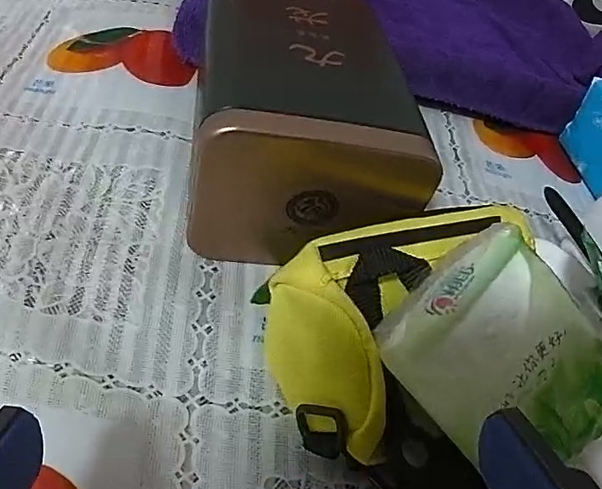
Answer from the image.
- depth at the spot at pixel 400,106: 7 in
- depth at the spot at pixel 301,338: 6 in
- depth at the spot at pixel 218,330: 7 in
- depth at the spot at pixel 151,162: 8 in
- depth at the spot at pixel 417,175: 7 in
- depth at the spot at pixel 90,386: 6 in
